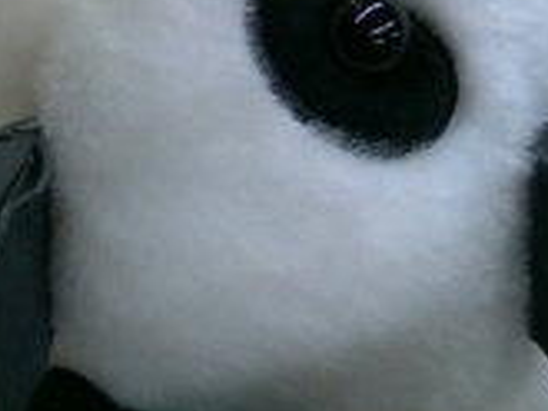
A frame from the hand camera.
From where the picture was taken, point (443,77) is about 3.5 in away.
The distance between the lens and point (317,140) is 3.9 in.
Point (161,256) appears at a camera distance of 3.9 in.
